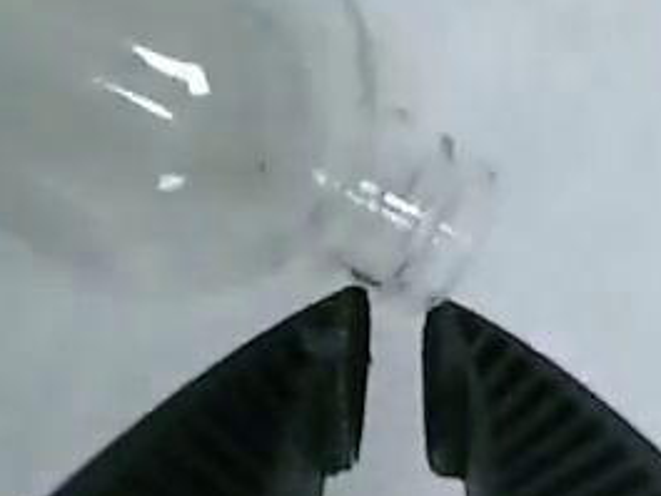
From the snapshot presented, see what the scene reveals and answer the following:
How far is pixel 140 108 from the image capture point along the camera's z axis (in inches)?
5.80

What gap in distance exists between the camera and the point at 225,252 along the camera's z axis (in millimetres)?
158

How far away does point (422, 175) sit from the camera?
149mm

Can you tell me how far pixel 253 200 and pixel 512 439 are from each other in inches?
2.19

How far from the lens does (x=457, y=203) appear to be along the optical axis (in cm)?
15.0

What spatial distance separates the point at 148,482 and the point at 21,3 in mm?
69

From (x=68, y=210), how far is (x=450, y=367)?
61 mm

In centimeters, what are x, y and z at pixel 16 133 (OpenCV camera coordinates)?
(-4.1, -1.5, 15.2)

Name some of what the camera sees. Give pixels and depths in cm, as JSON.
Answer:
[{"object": "uncapped bottle", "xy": [8, 38], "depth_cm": 14.6}]

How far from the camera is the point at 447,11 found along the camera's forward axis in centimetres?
13.8

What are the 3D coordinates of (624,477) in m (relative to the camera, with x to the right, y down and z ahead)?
(0.028, 0.022, 0.104)

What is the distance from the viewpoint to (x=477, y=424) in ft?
0.380

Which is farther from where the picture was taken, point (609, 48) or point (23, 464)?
point (23, 464)

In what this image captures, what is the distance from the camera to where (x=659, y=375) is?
154 millimetres

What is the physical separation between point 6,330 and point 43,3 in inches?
1.95

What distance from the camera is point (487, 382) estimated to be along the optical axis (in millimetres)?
121
